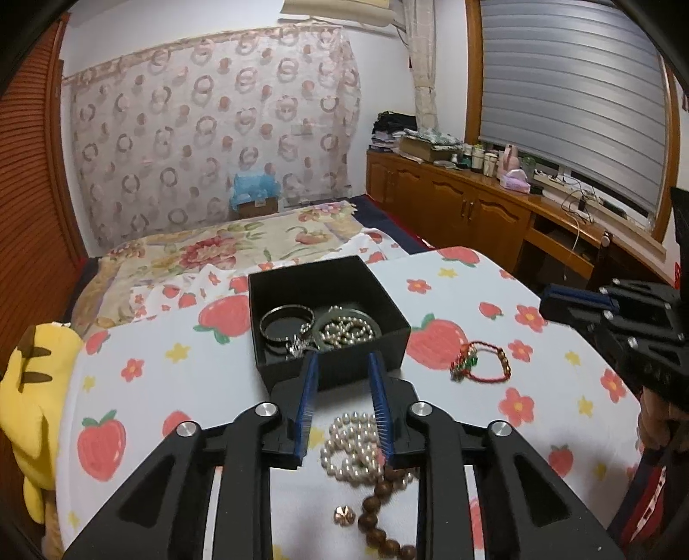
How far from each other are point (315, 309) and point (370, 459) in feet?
0.621

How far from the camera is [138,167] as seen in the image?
1320 mm

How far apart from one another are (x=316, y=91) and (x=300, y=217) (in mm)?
1189

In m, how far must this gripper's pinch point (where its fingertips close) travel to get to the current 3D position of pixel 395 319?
0.118

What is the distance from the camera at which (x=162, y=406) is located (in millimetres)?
198

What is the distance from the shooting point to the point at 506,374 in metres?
0.235

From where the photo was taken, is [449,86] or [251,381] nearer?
[251,381]

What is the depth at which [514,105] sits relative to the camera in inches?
45.11

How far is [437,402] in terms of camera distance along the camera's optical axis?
21.7 cm

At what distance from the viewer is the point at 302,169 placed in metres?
1.931

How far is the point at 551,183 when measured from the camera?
1.108 meters

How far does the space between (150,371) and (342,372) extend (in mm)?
216

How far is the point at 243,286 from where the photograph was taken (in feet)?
2.556

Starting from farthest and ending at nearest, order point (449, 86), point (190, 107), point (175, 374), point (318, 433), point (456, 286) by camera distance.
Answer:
point (449, 86)
point (190, 107)
point (456, 286)
point (175, 374)
point (318, 433)

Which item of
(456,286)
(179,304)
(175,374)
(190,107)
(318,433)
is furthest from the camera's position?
(190,107)

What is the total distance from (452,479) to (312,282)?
10.56 inches

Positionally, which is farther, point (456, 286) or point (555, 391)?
point (456, 286)

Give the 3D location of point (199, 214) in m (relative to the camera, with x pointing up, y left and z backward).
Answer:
(0.608, 1.117, -1.760)

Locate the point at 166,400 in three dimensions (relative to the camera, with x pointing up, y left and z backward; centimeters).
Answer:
(-10.6, 17.6, -20.3)

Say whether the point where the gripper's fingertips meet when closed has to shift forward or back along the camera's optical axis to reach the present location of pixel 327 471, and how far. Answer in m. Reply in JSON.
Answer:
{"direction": "forward", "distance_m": 0.036}

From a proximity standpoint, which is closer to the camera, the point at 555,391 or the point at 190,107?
the point at 555,391

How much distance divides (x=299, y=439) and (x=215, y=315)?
27.9 centimetres

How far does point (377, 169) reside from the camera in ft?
6.740

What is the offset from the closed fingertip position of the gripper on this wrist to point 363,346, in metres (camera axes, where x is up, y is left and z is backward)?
(-0.007, -0.015, -0.075)

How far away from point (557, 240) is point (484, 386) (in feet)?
3.778

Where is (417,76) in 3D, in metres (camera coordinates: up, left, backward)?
(1.717, -0.581, -1.516)

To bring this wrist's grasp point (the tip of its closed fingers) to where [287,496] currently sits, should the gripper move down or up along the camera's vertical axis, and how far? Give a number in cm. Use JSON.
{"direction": "down", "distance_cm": 11.5}
